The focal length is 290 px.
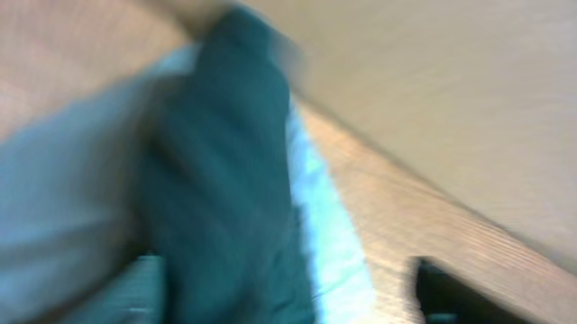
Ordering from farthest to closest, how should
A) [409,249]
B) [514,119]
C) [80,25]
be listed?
[409,249], [514,119], [80,25]

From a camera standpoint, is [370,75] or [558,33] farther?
[370,75]

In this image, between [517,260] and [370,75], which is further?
[517,260]

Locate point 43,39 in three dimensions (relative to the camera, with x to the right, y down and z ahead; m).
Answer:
(-0.213, -0.107, 0.251)

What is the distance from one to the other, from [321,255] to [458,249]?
0.364 metres

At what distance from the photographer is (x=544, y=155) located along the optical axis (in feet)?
1.146

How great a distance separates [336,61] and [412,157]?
0.677 feet

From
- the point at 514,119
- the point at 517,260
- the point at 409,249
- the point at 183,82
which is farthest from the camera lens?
the point at 517,260

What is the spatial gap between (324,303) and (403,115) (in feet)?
0.811

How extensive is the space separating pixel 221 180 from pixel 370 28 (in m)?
0.212

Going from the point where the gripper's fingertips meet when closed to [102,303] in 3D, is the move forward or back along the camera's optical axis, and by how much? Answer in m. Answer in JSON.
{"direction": "back", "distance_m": 0.034}

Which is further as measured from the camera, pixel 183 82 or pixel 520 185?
pixel 520 185

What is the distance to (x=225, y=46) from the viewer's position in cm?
19.9

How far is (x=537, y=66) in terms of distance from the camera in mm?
254

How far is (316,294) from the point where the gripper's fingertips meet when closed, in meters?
0.149

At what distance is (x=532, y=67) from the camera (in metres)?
0.257

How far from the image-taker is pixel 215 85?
17.9cm

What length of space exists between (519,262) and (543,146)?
14.54 inches

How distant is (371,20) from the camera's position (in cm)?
26.7

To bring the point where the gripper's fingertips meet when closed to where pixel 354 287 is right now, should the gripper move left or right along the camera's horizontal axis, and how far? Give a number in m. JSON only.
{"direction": "right", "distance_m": 0.058}

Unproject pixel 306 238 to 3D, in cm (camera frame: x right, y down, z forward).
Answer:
(1.3, 5.8, 22.4)

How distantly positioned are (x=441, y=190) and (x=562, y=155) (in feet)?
0.599

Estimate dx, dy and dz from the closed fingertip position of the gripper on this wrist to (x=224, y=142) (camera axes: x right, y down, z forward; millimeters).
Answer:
(-36, -45, 73)

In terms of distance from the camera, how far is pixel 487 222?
0.559 meters

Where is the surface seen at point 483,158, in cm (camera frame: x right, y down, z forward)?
(26.3, -0.5, 39.3)

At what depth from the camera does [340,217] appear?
0.250 meters

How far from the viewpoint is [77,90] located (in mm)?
252
